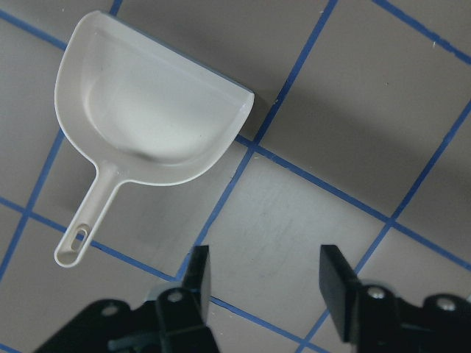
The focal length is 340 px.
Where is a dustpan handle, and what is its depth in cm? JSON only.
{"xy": [72, 246], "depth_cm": 46.3}
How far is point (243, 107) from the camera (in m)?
0.459
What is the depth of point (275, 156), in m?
0.484
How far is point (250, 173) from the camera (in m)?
0.489
